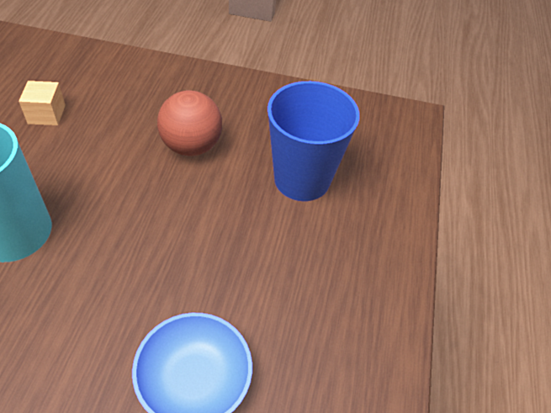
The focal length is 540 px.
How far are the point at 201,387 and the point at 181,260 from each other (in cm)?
12.9

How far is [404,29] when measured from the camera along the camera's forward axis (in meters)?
2.367

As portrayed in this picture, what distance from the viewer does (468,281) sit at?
1.601 m

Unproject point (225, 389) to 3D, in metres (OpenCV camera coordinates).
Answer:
(-0.041, 0.151, 0.448)

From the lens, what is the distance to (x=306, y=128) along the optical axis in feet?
1.926

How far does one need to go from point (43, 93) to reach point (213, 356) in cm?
36.2

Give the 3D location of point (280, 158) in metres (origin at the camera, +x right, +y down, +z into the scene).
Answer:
(0.005, -0.048, 0.538)

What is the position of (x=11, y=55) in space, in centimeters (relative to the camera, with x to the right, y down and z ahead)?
(-34.7, -19.8, 70.1)

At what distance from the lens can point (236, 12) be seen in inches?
92.03

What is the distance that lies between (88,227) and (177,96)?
16.5 cm

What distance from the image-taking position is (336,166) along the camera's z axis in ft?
1.816

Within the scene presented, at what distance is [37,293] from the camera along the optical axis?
0.494 meters

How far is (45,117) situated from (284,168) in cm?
29.1

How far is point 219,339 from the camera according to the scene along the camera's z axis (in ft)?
1.537

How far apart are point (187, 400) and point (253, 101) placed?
376mm

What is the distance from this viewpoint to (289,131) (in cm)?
58.4

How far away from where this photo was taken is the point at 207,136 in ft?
1.878
